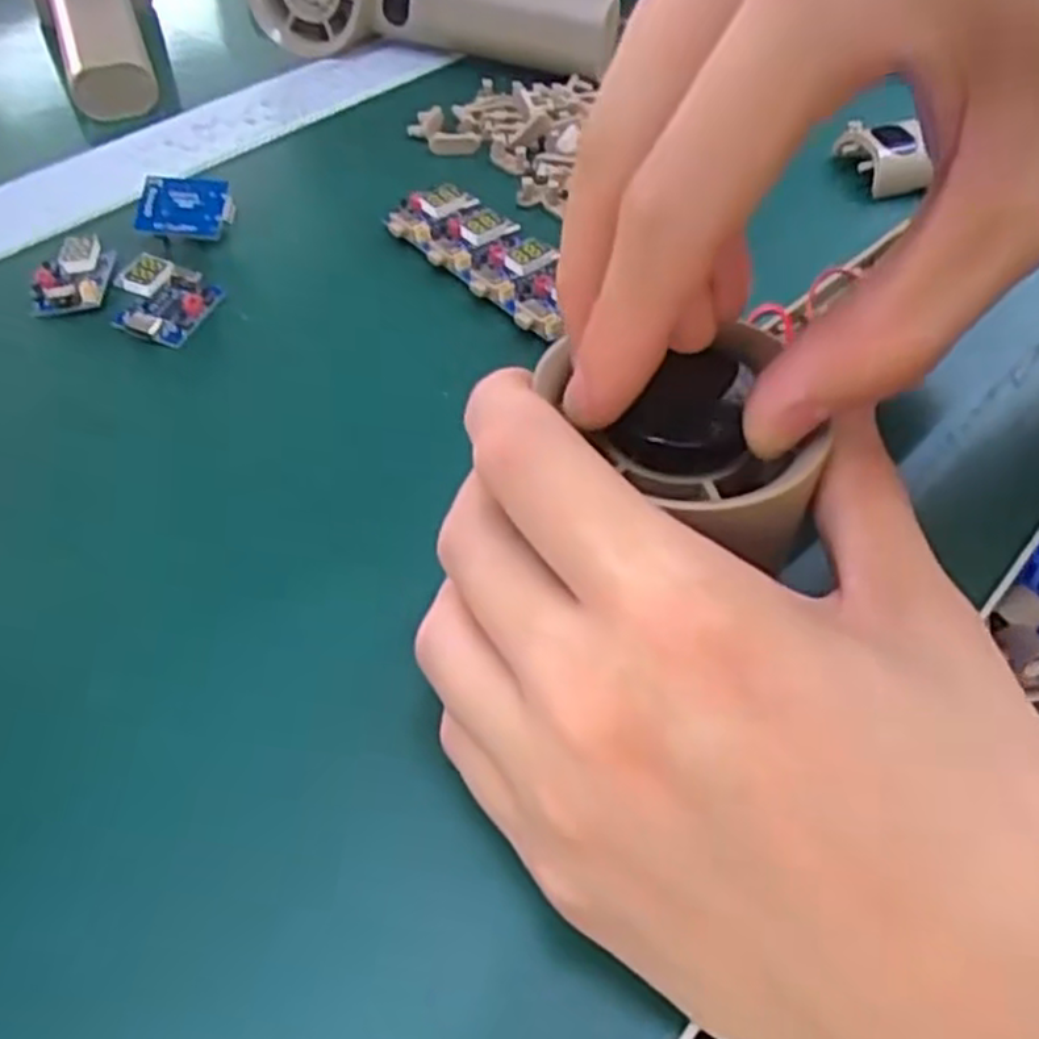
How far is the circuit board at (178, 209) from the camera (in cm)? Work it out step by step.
Opposite edges: (137, 205), (234, 213)
Physical size ≈ 3.2 cm
Size in the image = √((234 - 137)² + (213 - 205)²) = 97 px
Focal length ≈ 930 px
Depth = focal length × physical size / size in the image = 930 × 3.2 / 97 = 30.7 cm
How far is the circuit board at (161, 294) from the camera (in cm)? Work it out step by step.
Opposite edges: (114, 278), (210, 316)
Physical size ≈ 3.1 cm
Size in the image = √((210 - 114)² + (316 - 278)²) = 103 px
Depth = focal length × physical size / size in the image = 930 × 3.1 / 103 = 28.0 cm
